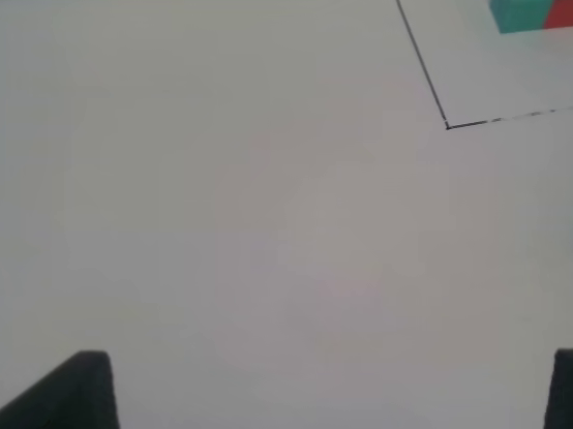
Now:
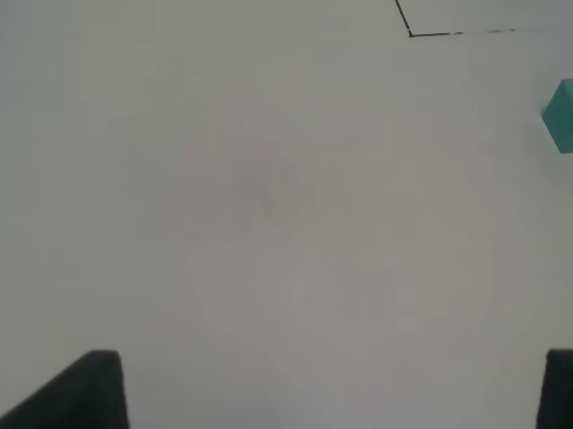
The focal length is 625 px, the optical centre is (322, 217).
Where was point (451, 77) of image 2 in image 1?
[491, 172]
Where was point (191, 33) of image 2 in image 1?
[235, 147]
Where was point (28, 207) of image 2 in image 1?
hidden
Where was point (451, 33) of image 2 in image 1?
[489, 120]
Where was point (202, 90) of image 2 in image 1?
[249, 210]
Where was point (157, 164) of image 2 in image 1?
[213, 297]
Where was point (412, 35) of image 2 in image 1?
[448, 127]
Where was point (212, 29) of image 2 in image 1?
[255, 140]
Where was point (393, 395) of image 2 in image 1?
out of view
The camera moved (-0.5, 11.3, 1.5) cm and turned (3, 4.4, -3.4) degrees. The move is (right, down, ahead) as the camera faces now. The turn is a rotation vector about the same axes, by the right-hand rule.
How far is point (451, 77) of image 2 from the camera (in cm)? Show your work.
Same point in image 1: (491, 172)
Lens distortion: small
With the camera's turn undone = (491, 172) rotated by (-3, -4.4, 3.4) degrees = (442, 214)
Parallax in y = 214 - 77 = 137 px
Pixels from centre = 214 - 217 = -3 px
Depth = (focal length · move down - pixels from centre · move ahead) / parallax = (625 · 11.3 - (-3) · 1.5) / 137 = (7062.5 - (-4.5)) / 137 = 7067 / 137 = 51.6 cm
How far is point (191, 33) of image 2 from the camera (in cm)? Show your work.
Same point in image 1: (235, 147)
Lens distortion: small
With the camera's turn undone = (235, 147) rotated by (-3, -4.4, 3.4) degrees = (189, 173)
Parallax in y = 173 - 33 = 140 px
Pixels from centre = 173 - 217 = -44 px
Depth = (focal length · move down - pixels from centre · move ahead) / parallax = (625 · 11.3 - (-44) · 1.5) / 140 = (7062.5 - (-66)) / 140 = 7128.5 / 140 = 50.9 cm
